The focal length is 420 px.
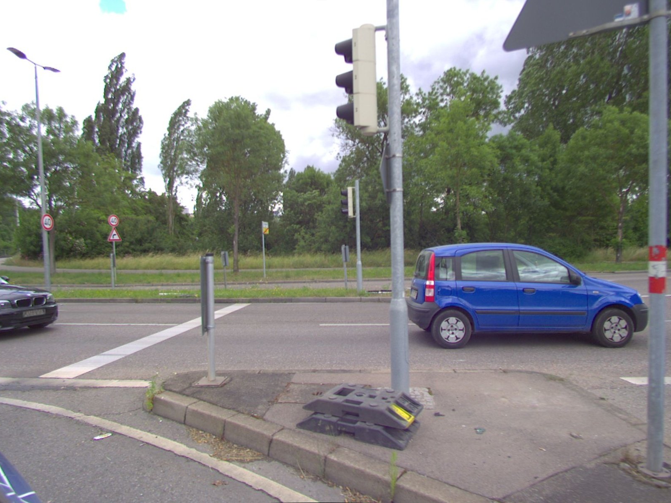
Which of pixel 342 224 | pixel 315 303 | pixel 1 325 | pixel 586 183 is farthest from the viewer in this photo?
pixel 342 224

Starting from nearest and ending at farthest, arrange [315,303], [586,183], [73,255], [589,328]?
[589,328], [315,303], [586,183], [73,255]

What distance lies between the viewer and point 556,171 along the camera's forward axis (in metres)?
28.3

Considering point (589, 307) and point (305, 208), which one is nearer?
point (589, 307)

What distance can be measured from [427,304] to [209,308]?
746 cm

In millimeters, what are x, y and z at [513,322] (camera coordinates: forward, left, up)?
(6008, -2519, -976)

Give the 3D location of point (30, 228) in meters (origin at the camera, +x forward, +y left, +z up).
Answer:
(37.91, 28.19, 2.05)

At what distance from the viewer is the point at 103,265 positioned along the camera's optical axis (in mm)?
32308

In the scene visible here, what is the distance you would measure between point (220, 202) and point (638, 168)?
1622 inches

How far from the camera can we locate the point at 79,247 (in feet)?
121

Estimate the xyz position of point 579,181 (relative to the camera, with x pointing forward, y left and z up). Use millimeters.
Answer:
(25861, -14837, 4142)

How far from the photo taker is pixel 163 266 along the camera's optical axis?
30571mm

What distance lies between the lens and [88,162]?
25139 millimetres

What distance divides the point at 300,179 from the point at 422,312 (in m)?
44.1

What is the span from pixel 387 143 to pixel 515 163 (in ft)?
99.2

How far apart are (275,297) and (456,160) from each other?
13886mm

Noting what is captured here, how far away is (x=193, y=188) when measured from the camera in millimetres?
22593

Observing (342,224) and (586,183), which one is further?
(342,224)

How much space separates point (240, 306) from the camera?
11954 millimetres

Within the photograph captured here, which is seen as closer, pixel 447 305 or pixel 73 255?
pixel 447 305

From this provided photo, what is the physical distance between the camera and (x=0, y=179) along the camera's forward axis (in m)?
21.6

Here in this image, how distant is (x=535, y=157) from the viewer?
1239 inches

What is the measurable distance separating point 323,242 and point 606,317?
1127 inches
